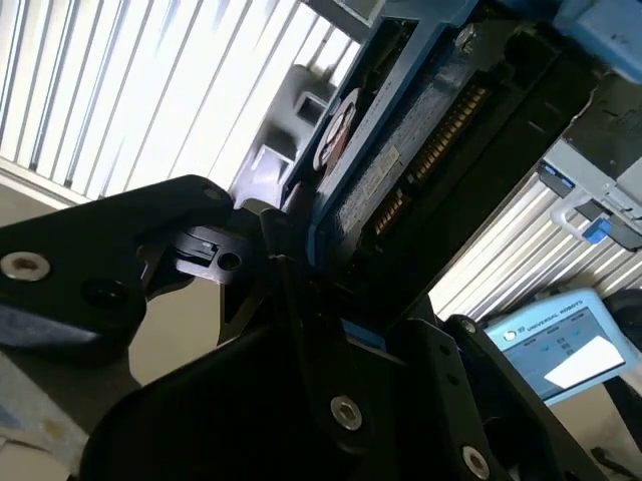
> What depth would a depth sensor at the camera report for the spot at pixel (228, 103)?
About 42.7 centimetres.
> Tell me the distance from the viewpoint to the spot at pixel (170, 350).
About 169.9 centimetres.
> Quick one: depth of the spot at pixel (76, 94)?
About 42.1 centimetres.
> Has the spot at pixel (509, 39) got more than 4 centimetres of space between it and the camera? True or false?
True.
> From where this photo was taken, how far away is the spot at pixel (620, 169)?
About 29.8 centimetres.
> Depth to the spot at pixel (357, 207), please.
About 10.8 centimetres.
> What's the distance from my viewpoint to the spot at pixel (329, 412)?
About 6.2 centimetres.
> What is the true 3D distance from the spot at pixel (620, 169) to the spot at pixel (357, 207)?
About 29.2 centimetres.
